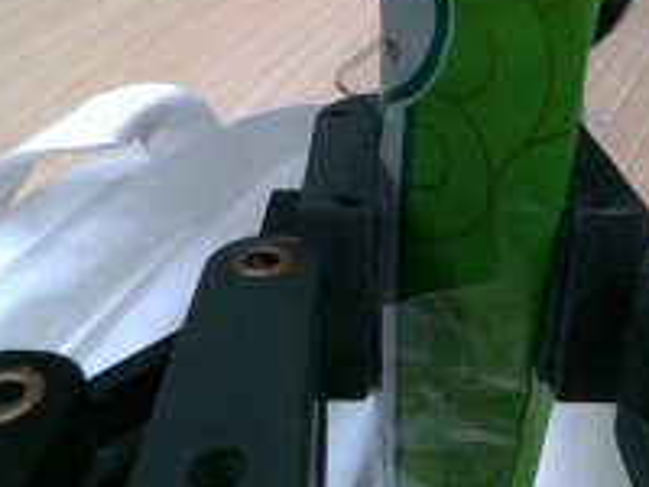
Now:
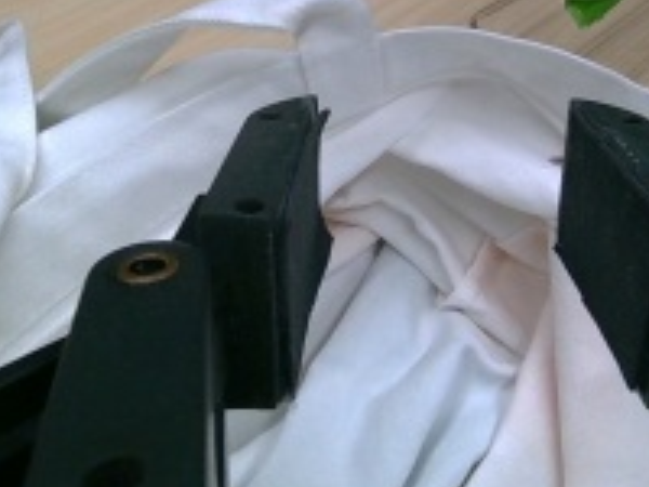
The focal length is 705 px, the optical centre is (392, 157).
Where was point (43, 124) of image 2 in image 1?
out of view
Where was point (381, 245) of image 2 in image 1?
hidden
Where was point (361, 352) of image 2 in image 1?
hidden
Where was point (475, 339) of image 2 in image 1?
hidden
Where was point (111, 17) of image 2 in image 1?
[9, 129]
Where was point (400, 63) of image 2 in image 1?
[256, 143]
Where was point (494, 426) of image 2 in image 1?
hidden
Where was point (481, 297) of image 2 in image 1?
hidden
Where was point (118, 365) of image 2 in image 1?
on the gripper
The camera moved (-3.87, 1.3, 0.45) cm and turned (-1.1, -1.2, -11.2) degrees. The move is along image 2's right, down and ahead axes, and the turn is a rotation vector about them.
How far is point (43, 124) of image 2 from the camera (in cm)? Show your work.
Same point in image 1: out of view, so can't triangulate
Depth by eye ≈ 20.7 cm
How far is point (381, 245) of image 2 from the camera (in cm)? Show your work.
Same point in image 1: hidden, so can't triangulate
Depth by eye ≈ 26.7 cm
